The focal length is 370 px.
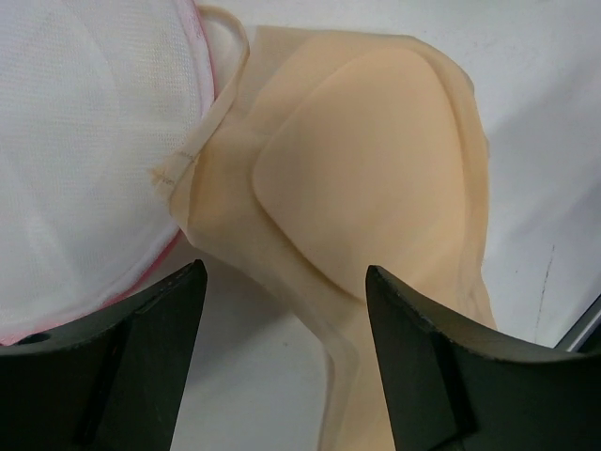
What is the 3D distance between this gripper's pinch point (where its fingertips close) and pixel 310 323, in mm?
48

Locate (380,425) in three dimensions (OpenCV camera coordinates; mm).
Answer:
(48, 116, 215)

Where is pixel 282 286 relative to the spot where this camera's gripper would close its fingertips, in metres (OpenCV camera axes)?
(-0.002, 0.009, 0.020)

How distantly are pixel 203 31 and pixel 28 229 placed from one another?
104 millimetres

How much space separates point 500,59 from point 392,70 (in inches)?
5.09

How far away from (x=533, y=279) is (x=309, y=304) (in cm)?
21.8

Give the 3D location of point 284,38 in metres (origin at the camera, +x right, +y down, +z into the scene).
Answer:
(-0.007, -0.086, 0.166)

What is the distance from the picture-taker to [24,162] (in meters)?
0.130

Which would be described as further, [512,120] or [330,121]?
[512,120]

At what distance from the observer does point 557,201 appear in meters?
0.302

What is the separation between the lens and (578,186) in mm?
318

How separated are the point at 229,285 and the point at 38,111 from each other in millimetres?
100

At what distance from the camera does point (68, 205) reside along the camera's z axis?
137 millimetres

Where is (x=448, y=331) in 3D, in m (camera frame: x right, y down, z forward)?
(0.033, 0.023, 0.081)

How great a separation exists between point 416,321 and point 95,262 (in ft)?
0.397

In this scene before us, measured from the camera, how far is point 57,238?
13.6 centimetres

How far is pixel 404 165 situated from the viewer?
0.625ft

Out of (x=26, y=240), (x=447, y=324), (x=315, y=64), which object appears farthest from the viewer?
(x=315, y=64)

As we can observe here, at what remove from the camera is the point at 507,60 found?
0.853ft

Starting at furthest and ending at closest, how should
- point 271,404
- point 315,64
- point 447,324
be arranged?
point 271,404 → point 315,64 → point 447,324

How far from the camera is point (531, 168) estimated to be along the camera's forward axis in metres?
0.282

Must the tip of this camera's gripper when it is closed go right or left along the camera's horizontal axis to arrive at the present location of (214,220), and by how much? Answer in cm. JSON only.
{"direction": "left", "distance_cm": 2.7}

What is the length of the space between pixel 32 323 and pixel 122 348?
3.10 inches

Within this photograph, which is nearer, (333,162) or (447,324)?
(447,324)

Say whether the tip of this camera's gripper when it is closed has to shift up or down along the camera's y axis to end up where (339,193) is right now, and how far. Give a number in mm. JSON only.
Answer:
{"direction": "up", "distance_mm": 34}

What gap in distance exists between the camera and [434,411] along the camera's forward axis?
0.248ft

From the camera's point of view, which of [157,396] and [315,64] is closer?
[157,396]
